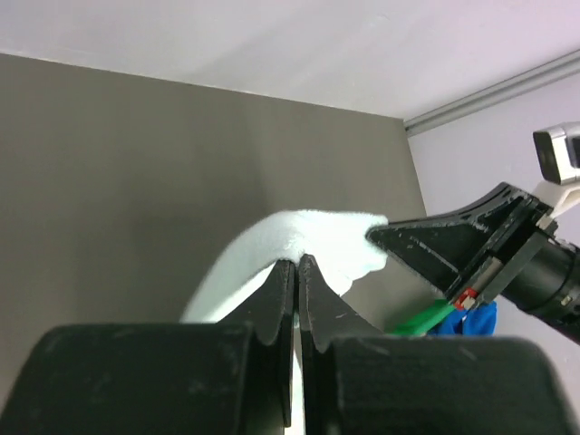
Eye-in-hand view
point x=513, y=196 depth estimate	26.0 centimetres.
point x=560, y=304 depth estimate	26.0 centimetres.
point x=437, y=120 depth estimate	72.9 centimetres.
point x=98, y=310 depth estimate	27.4 centimetres.
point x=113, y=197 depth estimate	29.9 centimetres.
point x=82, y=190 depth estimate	28.4 centimetres.
